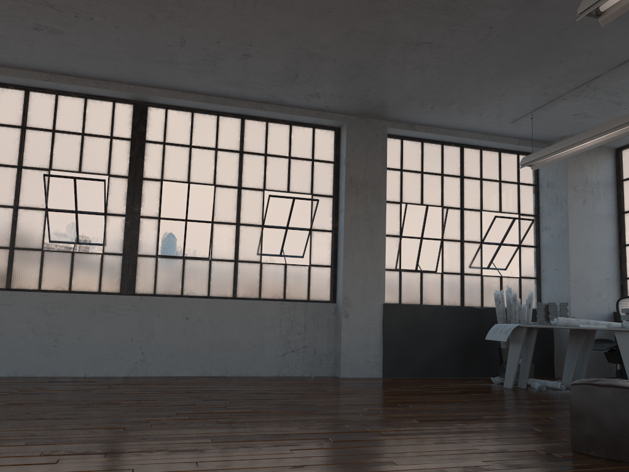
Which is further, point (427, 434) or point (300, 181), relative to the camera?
point (300, 181)

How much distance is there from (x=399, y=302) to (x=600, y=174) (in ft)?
10.9

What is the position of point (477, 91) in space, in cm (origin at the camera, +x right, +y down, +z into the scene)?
(182, -178, 607)

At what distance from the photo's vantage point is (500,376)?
655cm

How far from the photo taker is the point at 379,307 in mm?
6737

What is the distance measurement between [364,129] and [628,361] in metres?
3.99

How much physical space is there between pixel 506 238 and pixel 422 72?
3.00m

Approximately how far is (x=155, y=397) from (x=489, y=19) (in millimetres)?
4265

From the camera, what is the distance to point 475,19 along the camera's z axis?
4.62 meters

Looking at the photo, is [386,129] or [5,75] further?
[386,129]

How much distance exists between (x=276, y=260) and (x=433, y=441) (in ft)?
44.4

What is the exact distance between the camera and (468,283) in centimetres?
742

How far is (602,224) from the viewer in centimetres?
742

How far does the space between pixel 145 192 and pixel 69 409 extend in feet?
9.91

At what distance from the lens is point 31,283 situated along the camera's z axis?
5903 millimetres

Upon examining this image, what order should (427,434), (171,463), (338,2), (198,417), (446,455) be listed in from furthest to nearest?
(338,2)
(198,417)
(427,434)
(446,455)
(171,463)

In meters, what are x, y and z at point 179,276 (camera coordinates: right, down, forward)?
(-1.57, 0.30, 6.35)

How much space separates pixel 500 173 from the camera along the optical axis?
774 centimetres

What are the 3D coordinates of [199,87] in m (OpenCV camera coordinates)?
(-1.30, -1.86, 6.19)

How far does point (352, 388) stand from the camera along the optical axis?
5.59m

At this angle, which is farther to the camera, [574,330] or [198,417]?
[574,330]

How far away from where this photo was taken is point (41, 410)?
151 inches

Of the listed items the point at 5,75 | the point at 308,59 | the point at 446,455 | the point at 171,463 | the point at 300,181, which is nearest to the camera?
the point at 171,463
